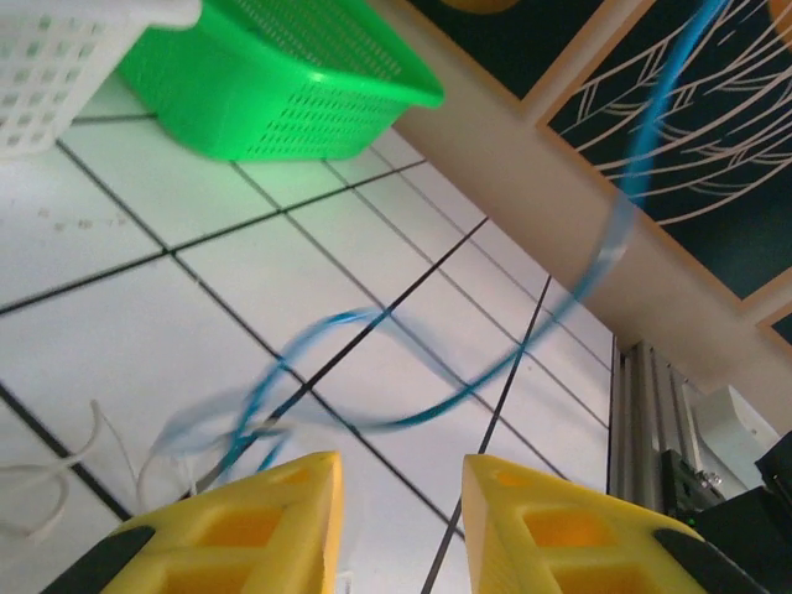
The fingertips lie closer to one of the green basket at (274, 79) and the white basket at (62, 46): the white basket.
